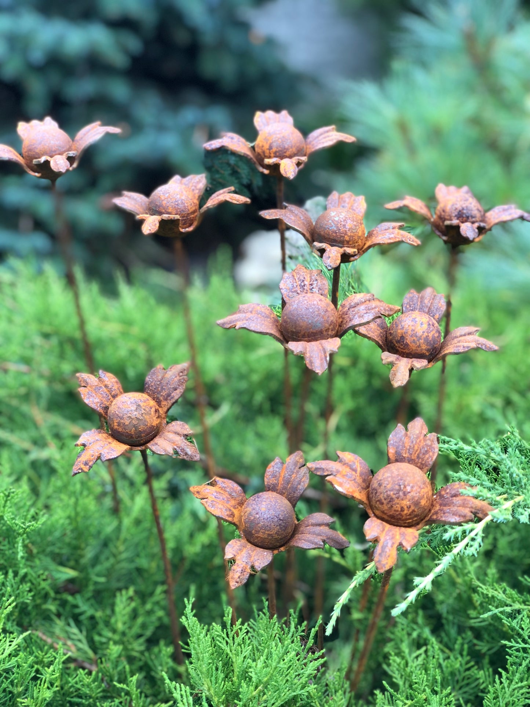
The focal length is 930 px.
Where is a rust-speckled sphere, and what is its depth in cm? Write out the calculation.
Location: (401, 495)
Edges: (378, 471), (423, 518)
Apparent size = √((423 - 378)² + (518 - 471)²) = 65 px
Real size ≈ 3.8 cm
Depth = focal length · real size / apparent size = 930 · 3.8 / 65 = 54.4 cm
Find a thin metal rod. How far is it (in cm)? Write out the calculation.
Location: (166, 566)
Edges: (143, 449), (181, 664)
Apparent size = √((181 - 143)² + (664 - 449)²) = 218 px
Real size ≈ 16.2 cm
Depth = focal length · real size / apparent size = 930 · 16.2 / 218 = 69.1 cm
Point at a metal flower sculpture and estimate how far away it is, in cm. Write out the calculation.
Location: (401, 492)
Edges: (309, 464), (482, 517)
Apparent size = √((482 - 309)² + (517 - 464)²) = 181 px
Real size ≈ 10.7 cm
Depth = focal length · real size / apparent size = 930 · 10.7 / 181 = 55.0 cm
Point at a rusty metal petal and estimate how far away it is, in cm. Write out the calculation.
Location: (254, 321)
Edges: (220, 319), (279, 326)
Apparent size = √((279 - 220)² + (326 - 319)²) = 59 px
Real size ≈ 3.7 cm
Depth = focal length · real size / apparent size = 930 · 3.7 / 59 = 58.3 cm
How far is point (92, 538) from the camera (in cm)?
79.4
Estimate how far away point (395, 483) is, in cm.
54.3
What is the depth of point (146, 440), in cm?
59.1
